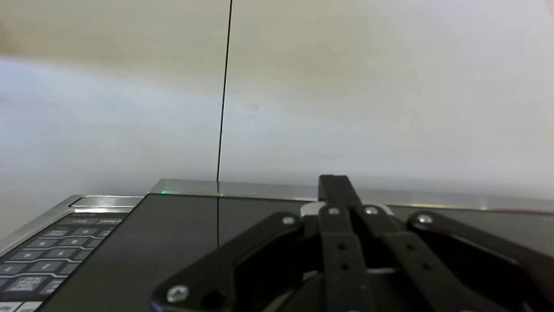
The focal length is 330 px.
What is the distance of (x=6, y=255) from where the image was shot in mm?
229

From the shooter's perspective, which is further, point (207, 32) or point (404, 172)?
point (404, 172)

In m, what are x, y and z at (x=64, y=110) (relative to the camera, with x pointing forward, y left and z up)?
(0.353, 0.229, 0.049)

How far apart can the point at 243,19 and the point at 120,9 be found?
0.409 feet

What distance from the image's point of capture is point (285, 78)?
0.360 m

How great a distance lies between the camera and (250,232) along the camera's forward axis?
0.112m

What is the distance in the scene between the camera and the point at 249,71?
356 millimetres

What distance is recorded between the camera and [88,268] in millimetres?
218

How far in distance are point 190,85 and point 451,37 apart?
11.44 inches

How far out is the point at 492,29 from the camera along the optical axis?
360 millimetres

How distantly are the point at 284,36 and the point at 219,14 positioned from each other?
7.1 centimetres

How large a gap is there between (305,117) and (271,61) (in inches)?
2.83

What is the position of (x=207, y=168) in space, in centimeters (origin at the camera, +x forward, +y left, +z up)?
(37.9, 8.0, -1.4)

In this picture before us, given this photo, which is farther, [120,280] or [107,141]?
[107,141]

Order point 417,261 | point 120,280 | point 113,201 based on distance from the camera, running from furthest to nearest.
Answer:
point 113,201
point 120,280
point 417,261

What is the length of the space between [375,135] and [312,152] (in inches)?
3.01

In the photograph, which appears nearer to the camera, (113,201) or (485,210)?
(113,201)

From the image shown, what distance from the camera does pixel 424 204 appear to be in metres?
0.383

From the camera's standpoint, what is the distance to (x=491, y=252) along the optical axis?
0.101 meters

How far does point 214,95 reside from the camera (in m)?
0.360

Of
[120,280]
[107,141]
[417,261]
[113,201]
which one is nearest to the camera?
[417,261]

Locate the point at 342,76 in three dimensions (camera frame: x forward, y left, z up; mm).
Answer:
(363, -72, 88)

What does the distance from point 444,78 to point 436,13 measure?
0.071 metres
